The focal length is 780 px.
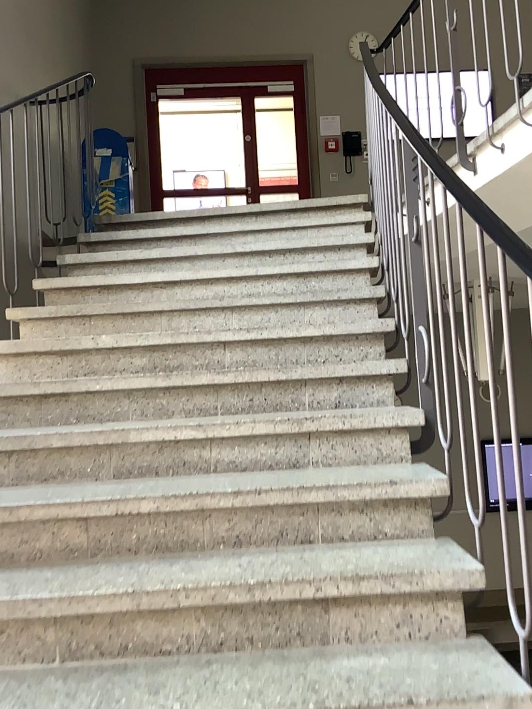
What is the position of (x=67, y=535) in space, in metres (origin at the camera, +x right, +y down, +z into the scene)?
(-0.52, 0.47, 2.07)

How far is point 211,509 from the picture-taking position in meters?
2.08

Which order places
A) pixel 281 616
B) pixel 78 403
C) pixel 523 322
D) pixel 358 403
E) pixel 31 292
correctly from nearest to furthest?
pixel 523 322, pixel 281 616, pixel 358 403, pixel 78 403, pixel 31 292

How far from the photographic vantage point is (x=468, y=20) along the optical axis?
3.48 meters

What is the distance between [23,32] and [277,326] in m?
3.04

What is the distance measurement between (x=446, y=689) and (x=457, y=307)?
88 centimetres

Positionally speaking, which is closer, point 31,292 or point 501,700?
point 501,700

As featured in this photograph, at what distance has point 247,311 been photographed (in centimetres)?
325

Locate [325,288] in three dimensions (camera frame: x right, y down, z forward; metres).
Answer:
(0.26, -0.29, 3.44)

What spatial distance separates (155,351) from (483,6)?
6.69 feet

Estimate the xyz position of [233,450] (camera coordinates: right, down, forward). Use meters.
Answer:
(-0.10, 0.30, 2.42)

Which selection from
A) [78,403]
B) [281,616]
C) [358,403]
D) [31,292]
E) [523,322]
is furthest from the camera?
[31,292]

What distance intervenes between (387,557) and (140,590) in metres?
0.58

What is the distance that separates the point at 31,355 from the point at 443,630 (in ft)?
6.40

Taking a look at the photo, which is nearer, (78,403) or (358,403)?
(358,403)

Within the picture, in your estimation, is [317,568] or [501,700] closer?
[501,700]

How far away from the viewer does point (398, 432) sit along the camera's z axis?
7.86 ft

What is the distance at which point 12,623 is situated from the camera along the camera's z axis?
5.90 ft

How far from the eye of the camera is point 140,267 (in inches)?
150

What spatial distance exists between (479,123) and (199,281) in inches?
56.8

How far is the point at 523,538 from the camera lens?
160cm

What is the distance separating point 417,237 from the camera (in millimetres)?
2523

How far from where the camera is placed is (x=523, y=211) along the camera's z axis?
368 centimetres
